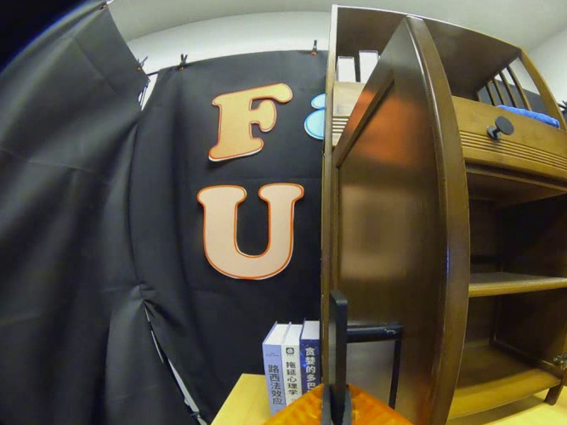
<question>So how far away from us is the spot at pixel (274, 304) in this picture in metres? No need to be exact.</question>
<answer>0.78 m or so.</answer>
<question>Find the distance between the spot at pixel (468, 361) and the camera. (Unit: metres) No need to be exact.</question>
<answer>Roughly 0.50 m.</answer>
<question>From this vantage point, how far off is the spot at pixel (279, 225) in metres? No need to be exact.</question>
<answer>0.78 m.</answer>
